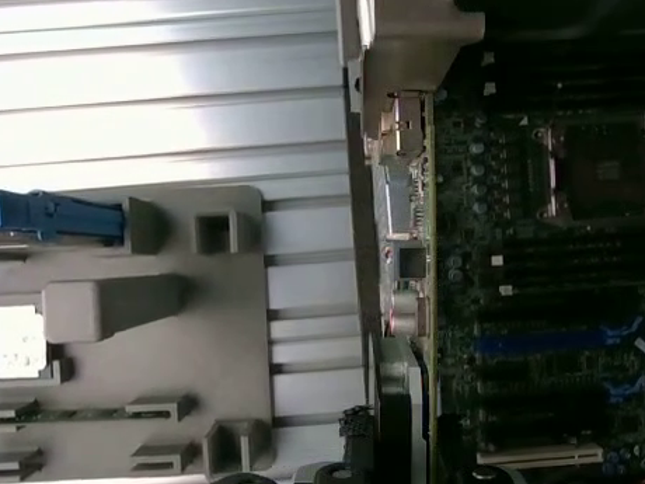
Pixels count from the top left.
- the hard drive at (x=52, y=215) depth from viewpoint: 11.3 in
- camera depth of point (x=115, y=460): 16.0 in
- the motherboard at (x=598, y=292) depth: 14.6 in
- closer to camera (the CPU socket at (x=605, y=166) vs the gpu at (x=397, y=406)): the gpu
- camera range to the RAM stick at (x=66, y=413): 15.7 in
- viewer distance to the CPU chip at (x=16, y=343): 15.6 in
